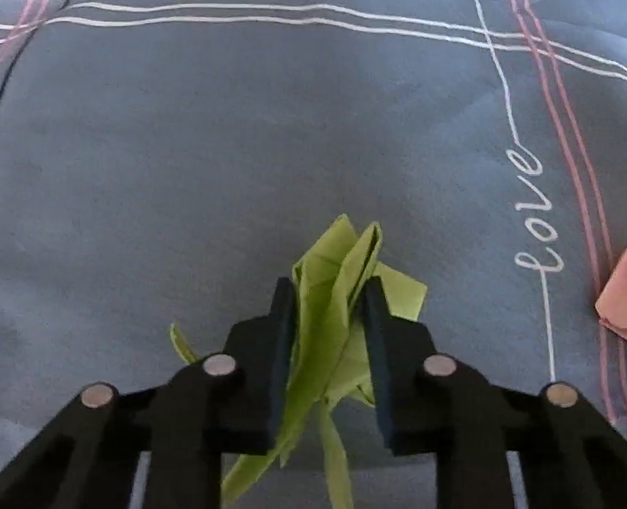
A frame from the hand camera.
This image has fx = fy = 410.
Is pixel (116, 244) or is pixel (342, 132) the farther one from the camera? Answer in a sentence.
Comparing pixel (116, 244) with pixel (342, 132), the object at greater depth is pixel (342, 132).
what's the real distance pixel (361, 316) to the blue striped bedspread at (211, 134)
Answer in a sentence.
Pixel (361, 316) and the blue striped bedspread at (211, 134) sit about 10.5 centimeters from each other.
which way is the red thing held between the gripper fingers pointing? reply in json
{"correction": "the thing between the fingers is green, not red", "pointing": "its folded top points up, away from the gripper"}
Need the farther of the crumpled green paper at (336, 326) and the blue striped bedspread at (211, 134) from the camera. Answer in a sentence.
Between the crumpled green paper at (336, 326) and the blue striped bedspread at (211, 134), the more distant from the lens is the blue striped bedspread.
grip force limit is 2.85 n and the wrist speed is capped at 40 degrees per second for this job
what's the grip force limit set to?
2.85 n
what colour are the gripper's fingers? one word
black
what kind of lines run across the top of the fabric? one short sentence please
a pair of thin white lines runs across the top of the fabric.
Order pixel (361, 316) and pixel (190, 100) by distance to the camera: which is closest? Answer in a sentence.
From the camera's viewpoint, the closer of pixel (361, 316) and pixel (190, 100) is pixel (361, 316).
